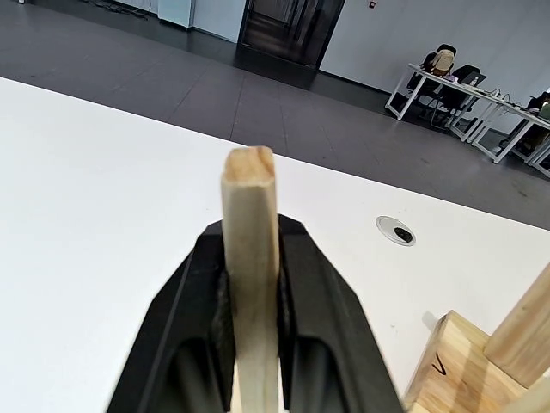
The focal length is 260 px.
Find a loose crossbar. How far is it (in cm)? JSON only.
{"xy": [250, 215], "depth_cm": 6.2}
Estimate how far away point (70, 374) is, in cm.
16.8
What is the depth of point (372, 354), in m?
0.052
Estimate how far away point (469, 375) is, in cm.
22.6
